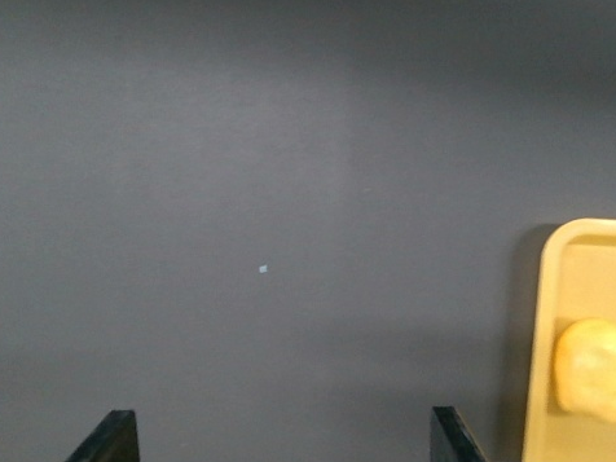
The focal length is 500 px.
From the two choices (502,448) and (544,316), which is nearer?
(544,316)

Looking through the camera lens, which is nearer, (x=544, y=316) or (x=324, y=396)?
(x=544, y=316)

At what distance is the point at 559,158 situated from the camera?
0.455 m

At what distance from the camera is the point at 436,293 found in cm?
46.3

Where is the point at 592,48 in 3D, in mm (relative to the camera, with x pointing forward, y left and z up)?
(452, -257, 165)

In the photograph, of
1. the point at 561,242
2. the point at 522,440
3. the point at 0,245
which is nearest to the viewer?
the point at 561,242

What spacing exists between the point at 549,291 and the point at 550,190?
0.094 m

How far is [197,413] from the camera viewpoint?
47.9 centimetres

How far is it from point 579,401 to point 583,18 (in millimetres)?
339

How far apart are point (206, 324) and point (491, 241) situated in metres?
0.278

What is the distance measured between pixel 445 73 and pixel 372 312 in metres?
0.230

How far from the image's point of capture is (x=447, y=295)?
46.3 cm

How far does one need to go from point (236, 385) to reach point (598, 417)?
0.321 metres

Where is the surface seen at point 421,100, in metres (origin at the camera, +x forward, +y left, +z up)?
(0.462, -0.104, 0.119)

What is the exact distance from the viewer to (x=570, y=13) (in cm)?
45.3

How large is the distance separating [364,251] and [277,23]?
22.5cm

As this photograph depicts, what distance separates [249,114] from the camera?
18.60 inches

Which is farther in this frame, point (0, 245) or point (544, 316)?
point (0, 245)

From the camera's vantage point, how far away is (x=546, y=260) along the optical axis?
43.0 cm

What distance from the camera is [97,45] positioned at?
481 mm

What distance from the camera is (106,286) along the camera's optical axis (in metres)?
0.483

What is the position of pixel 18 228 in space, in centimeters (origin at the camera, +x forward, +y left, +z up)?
(48.8, 28.0, 0.2)

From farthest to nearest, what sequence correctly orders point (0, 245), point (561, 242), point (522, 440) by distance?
point (0, 245)
point (522, 440)
point (561, 242)
